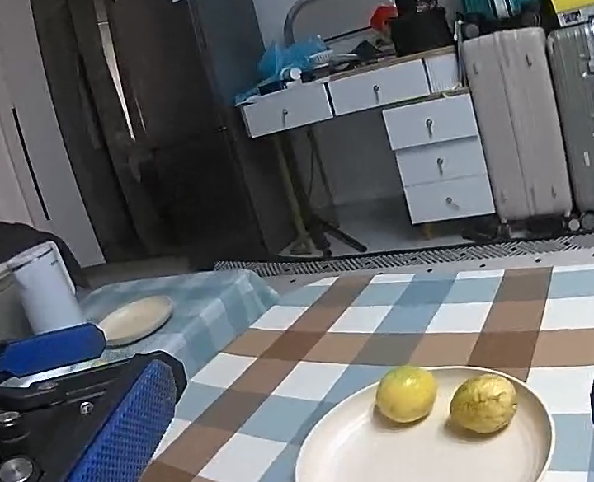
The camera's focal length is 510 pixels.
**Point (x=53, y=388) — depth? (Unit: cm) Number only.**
13.7

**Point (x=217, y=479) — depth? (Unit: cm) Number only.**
42.5

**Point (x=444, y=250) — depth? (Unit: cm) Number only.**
195.5

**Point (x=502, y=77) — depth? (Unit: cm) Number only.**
162.9

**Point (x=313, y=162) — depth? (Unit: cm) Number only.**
258.9

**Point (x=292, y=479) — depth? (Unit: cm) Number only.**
39.8

